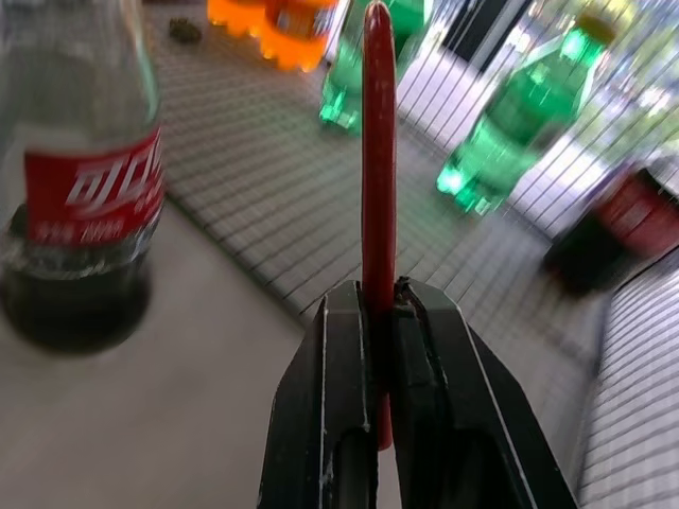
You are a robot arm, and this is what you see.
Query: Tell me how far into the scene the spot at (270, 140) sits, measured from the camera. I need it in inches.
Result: It's about 12.9in away.
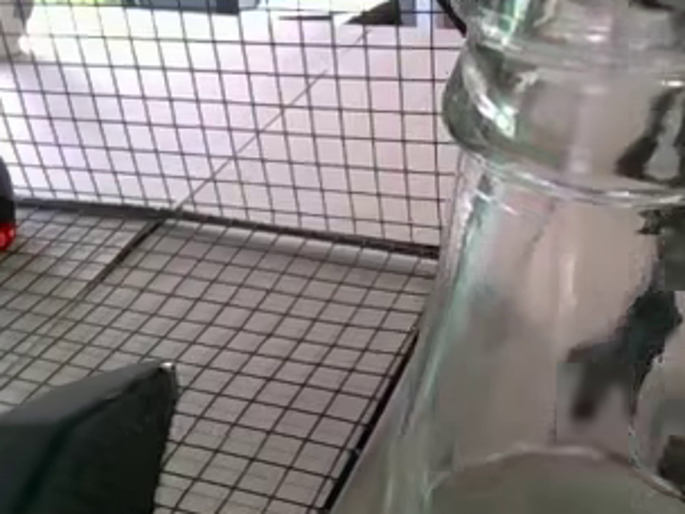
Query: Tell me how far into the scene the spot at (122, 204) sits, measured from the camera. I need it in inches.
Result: It's about 16.5in away.
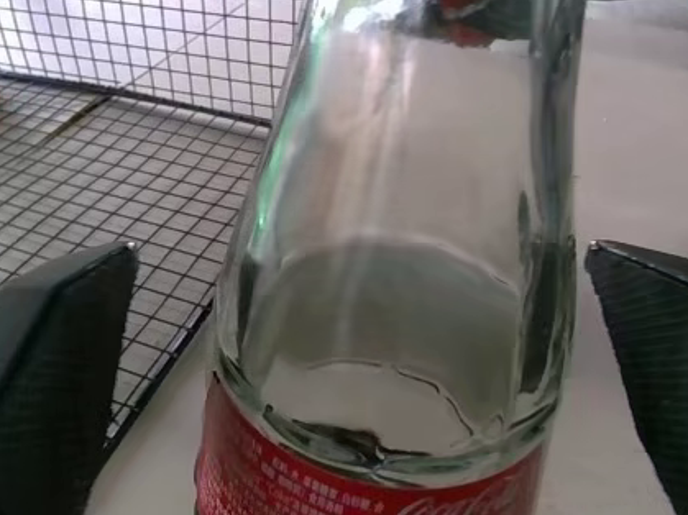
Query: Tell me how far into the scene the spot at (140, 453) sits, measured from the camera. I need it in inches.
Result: It's about 7.3in away.
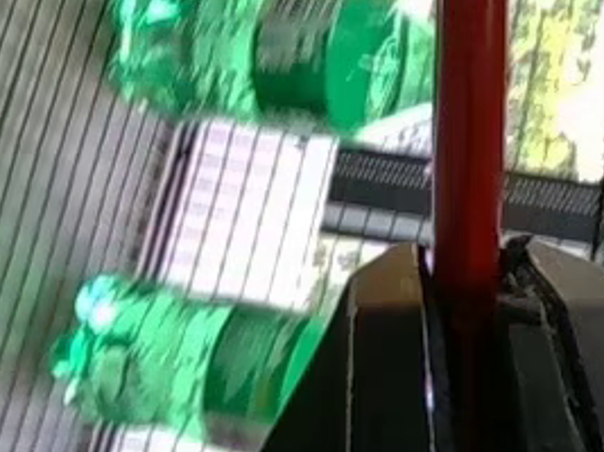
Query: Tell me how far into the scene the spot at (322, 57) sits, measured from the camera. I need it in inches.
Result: It's about 12.4in away.
